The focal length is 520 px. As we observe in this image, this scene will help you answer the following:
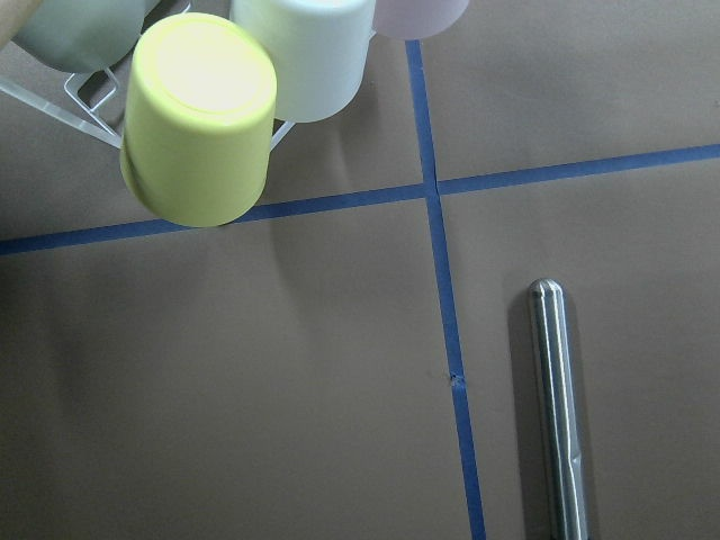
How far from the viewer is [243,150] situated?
0.739 ft

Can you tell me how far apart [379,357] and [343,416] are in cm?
4.8

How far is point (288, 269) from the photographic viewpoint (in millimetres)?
360

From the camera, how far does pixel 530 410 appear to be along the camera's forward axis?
0.360 meters

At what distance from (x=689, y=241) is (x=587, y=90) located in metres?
0.125

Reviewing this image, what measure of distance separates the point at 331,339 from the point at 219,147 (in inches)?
6.99

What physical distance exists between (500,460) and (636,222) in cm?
18.9

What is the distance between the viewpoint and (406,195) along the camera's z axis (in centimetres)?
36.0

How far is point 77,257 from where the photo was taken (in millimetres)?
359

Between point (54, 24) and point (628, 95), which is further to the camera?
point (628, 95)

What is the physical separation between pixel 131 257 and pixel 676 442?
0.398m

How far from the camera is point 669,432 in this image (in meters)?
0.361

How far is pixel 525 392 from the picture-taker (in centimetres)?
36.0

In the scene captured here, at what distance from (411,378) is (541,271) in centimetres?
11.6

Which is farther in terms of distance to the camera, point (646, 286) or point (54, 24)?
point (646, 286)

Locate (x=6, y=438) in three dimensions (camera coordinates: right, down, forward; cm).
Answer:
(-24.5, 11.4, 36.0)

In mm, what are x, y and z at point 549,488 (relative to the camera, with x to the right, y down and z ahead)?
(127, 145, 352)

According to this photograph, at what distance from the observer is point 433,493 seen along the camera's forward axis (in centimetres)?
36.1

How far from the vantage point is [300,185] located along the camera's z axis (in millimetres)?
360

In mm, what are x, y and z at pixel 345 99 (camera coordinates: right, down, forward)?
(-8, -91, 274)
